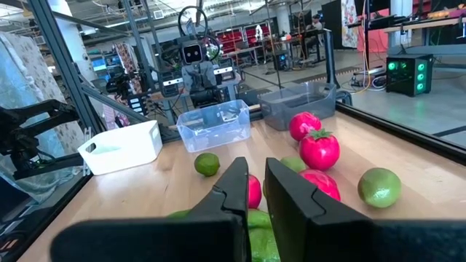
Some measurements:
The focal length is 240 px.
the red tomato near <304, 123> lateral position vs fingertips - right by 0.144 m
end effector to the red tomato near <304, 123> axial - 0.393 m
